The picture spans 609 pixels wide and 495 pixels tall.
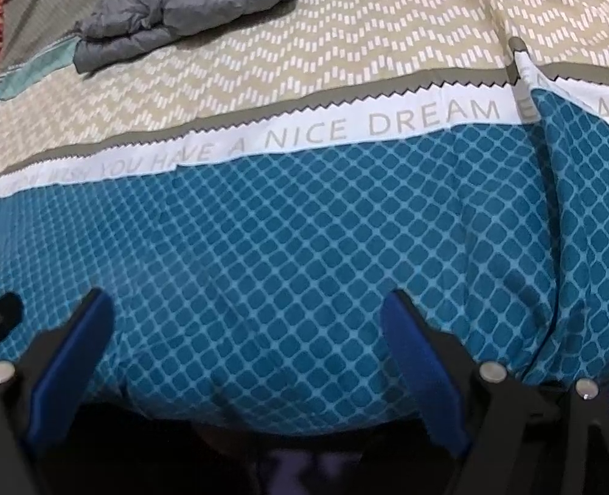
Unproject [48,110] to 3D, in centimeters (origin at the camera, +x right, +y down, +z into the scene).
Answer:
(-40.3, -21.1, 46.1)

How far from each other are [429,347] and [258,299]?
129 mm

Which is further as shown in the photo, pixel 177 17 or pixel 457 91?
pixel 177 17

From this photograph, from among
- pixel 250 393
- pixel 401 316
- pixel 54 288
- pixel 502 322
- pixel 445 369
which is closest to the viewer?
pixel 445 369

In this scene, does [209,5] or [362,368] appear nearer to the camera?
[362,368]

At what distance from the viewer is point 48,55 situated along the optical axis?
572mm

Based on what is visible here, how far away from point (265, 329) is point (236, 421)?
63 mm

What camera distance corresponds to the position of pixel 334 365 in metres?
0.185

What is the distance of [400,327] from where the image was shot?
0.111 metres

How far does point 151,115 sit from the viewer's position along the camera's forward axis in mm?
346

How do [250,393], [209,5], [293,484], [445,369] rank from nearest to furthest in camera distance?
[445,369], [250,393], [209,5], [293,484]

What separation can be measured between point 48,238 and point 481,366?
0.359 meters

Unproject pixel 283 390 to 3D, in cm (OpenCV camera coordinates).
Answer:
(-0.9, 7.7, 19.1)

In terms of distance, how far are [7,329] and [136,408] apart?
0.111m

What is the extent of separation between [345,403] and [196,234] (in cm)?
14.8

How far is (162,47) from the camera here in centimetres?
41.8

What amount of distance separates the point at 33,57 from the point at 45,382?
87.4cm

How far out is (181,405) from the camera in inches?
7.95

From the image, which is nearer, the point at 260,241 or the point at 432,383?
the point at 432,383

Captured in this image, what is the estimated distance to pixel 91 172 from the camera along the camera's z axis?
12.89 inches

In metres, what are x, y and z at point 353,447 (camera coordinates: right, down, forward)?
(0.103, 0.377, 0.627)

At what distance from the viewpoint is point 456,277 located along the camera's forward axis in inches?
7.05

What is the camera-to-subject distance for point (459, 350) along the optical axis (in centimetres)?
9.1
